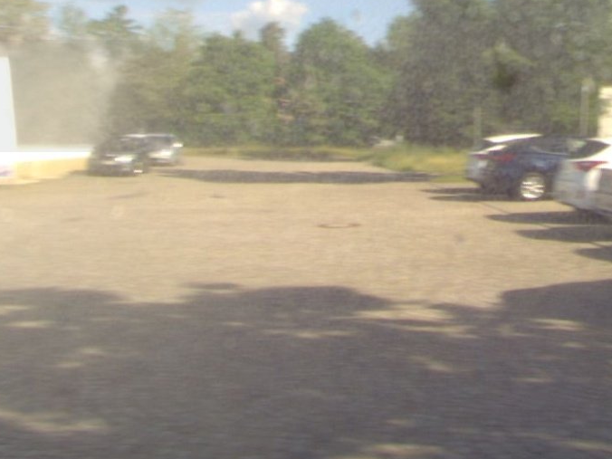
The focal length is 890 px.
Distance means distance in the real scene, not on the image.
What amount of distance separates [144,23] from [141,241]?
211 ft

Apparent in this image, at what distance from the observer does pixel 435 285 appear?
9336 mm

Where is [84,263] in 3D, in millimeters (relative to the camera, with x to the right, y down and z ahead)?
(-2748, 392, 11838)

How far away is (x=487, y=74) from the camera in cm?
2504

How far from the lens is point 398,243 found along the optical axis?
12.8 metres

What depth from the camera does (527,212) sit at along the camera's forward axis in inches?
669

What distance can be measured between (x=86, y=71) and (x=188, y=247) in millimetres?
25403

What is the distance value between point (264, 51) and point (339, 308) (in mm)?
71195

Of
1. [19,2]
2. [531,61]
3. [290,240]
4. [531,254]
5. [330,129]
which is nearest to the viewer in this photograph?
[531,254]

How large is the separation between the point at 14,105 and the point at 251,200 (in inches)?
409

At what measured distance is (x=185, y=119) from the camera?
76.5 meters

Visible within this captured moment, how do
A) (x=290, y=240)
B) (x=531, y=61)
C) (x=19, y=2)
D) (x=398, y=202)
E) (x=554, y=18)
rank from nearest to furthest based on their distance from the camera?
1. (x=290, y=240)
2. (x=398, y=202)
3. (x=531, y=61)
4. (x=554, y=18)
5. (x=19, y=2)

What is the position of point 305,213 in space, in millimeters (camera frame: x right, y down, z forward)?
(27, -328, 17912)

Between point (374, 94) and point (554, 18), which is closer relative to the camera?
point (554, 18)

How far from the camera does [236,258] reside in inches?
468

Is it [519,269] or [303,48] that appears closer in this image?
[519,269]

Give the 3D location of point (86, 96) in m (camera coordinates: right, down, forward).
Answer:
(-8.76, -5.23, 37.32)

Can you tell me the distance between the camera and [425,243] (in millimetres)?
12692

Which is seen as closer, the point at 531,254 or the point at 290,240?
the point at 531,254

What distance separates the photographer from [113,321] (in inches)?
327

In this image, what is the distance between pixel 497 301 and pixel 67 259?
20.6 feet

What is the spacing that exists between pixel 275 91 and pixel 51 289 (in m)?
70.5

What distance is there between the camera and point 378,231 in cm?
1431
